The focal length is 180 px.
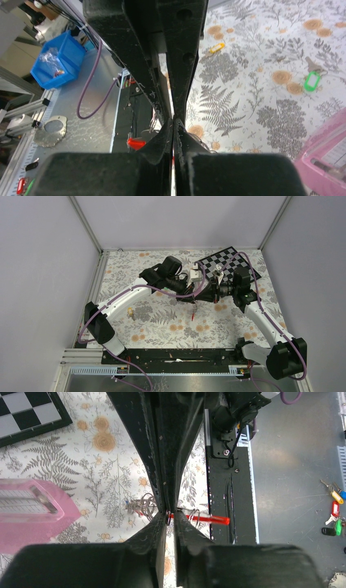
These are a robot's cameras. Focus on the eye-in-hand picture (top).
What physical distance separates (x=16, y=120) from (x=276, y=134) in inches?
38.70

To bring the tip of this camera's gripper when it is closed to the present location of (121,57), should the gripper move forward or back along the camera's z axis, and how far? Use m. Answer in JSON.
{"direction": "back", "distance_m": 0.038}

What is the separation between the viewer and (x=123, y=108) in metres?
0.553

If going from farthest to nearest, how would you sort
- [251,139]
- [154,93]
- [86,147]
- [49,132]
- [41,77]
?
[41,77], [49,132], [86,147], [251,139], [154,93]

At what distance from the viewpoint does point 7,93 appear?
2316 mm

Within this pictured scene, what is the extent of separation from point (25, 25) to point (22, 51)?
1.855 ft

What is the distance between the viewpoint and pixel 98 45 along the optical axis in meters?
0.831

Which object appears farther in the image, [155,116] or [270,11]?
[270,11]

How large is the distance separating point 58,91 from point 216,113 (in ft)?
2.340

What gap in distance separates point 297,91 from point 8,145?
3.600 ft

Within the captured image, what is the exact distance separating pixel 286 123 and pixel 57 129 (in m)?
0.704

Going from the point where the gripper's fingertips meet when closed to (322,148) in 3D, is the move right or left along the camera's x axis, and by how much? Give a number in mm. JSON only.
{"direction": "right", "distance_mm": 194}

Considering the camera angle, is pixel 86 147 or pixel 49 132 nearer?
pixel 86 147

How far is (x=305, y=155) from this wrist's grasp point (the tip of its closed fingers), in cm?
23.1

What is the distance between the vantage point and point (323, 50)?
0.401m

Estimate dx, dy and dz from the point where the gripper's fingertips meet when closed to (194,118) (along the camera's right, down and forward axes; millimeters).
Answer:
(50, 27, 291)

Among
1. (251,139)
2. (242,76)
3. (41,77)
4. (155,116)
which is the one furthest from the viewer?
(41,77)

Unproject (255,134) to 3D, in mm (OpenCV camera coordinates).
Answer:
(167, 72, 363)

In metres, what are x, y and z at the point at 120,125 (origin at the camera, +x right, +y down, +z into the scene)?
(-0.158, 0.075, 0.519)

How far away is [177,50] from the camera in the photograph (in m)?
0.109

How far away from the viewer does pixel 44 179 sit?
0.102ft

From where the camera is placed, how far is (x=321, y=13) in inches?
17.94

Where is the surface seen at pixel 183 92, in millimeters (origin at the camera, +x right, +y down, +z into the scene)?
(7, -6, 134)

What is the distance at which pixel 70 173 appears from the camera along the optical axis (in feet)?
0.104

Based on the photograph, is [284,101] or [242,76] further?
[242,76]

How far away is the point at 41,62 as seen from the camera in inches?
29.96

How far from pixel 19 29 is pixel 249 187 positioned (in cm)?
287.3
